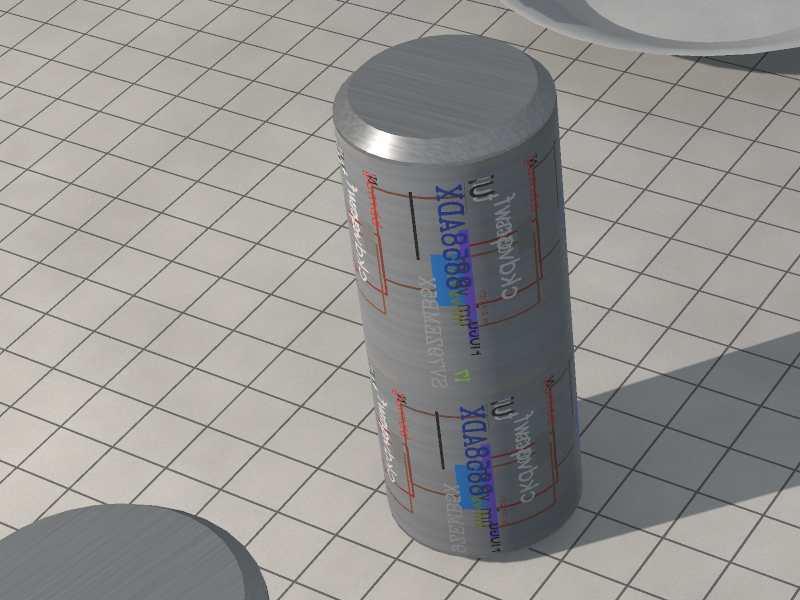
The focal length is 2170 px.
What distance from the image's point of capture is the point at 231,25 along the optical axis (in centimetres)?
80.5

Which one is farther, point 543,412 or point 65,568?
point 543,412

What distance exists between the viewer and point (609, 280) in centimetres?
66.2

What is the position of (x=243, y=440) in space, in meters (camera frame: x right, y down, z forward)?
(-0.045, 0.040, 0.621)

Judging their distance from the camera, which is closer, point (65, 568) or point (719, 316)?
point (65, 568)

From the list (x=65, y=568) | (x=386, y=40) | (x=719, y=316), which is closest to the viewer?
(x=65, y=568)

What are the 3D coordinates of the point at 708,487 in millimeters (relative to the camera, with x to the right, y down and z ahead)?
(83, 51, 587)

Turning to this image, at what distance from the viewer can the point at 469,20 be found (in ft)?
2.594

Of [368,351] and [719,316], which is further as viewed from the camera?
[719,316]

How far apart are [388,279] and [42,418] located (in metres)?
0.162

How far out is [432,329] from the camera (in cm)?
52.3

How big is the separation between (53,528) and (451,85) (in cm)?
15.2

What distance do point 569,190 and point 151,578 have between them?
1.059 feet

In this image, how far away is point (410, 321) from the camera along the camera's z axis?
52.4 centimetres

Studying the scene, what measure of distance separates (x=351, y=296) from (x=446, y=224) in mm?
170

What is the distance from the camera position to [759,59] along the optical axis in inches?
29.55

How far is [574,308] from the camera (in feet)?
2.143

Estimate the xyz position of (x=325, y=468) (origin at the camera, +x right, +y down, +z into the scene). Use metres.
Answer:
(-0.021, 0.047, 0.608)

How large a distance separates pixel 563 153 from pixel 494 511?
0.630 ft

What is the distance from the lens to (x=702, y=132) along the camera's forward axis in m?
0.719

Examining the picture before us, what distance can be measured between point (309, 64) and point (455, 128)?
29.0 cm

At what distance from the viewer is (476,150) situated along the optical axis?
49.2cm

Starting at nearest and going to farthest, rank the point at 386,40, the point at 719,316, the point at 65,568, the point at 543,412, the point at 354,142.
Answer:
the point at 65,568 < the point at 354,142 < the point at 543,412 < the point at 719,316 < the point at 386,40
